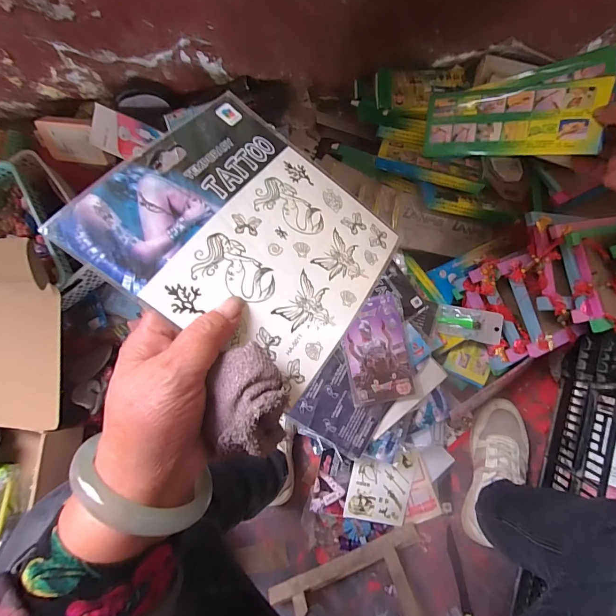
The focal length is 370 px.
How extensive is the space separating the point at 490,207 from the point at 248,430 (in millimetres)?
602

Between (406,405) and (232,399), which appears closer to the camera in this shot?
(232,399)

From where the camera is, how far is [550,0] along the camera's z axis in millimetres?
469

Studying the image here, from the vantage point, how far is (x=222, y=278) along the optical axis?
0.226m

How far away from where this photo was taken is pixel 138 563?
0.202 m

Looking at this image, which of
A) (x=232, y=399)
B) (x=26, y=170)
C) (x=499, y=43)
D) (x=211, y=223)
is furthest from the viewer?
(x=26, y=170)

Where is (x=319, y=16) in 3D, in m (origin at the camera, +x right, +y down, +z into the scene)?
(0.017, -0.432, 0.525)

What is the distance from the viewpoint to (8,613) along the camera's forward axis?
0.187 metres

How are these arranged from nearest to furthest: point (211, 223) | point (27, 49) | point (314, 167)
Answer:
1. point (211, 223)
2. point (314, 167)
3. point (27, 49)

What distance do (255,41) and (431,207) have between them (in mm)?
388

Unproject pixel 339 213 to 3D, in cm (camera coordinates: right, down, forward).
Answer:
(2.4, -7.1, 27.2)

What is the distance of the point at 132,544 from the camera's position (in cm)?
19.7

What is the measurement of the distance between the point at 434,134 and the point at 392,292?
251 millimetres

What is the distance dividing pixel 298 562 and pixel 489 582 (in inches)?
13.32

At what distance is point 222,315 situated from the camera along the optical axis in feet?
0.680

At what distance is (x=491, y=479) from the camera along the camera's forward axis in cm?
58.1

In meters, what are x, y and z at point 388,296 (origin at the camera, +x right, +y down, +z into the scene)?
(0.133, -0.020, 0.597)

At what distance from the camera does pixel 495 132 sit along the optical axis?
0.392 m

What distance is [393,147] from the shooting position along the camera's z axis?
61.5 centimetres

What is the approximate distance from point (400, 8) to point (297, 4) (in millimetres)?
149

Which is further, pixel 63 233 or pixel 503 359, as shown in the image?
pixel 503 359

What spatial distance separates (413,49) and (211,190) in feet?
1.783
